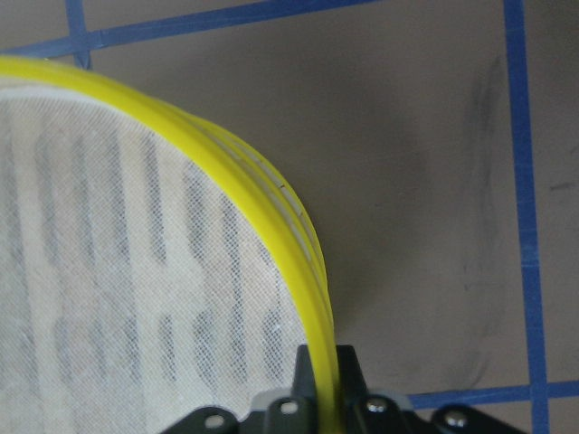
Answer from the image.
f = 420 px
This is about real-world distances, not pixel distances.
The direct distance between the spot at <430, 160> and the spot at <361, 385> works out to 147 millimeters.
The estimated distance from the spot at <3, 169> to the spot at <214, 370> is 108 millimeters.
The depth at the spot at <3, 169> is 152 millimeters.
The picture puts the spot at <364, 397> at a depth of 118 millimeters.
